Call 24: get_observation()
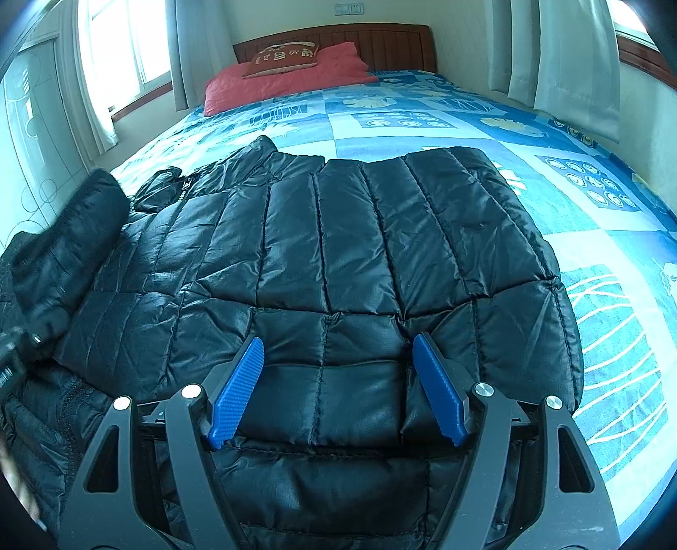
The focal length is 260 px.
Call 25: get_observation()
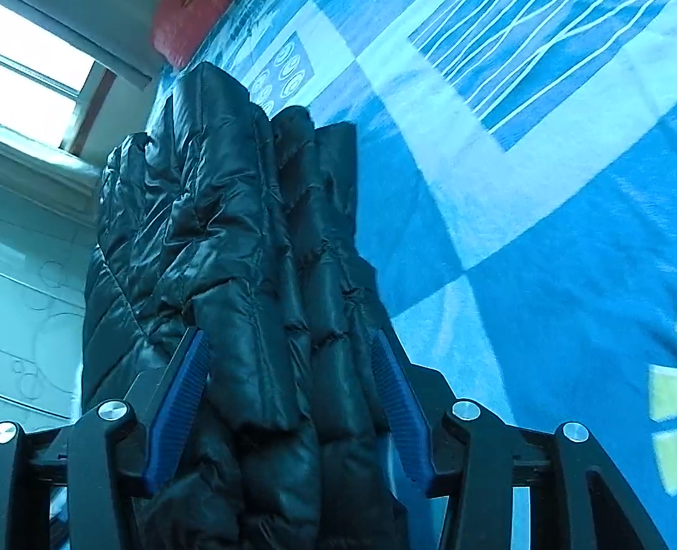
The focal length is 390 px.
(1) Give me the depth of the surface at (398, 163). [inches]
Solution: Approximately 8.8 inches.
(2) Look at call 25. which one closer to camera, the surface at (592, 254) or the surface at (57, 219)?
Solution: Going with the surface at (592, 254).
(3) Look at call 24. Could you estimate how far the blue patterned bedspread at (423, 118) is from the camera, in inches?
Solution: It's about 16.2 inches away.
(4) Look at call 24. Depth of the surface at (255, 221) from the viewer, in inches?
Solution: It's about 7.1 inches away.
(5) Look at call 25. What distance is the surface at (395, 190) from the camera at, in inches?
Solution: Somewhere near 8.6 inches.
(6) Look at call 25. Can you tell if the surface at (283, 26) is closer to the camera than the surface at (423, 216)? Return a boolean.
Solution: False
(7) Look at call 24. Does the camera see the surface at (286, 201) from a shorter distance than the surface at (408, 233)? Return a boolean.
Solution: False
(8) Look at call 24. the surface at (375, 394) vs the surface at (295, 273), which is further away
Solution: The surface at (295, 273).
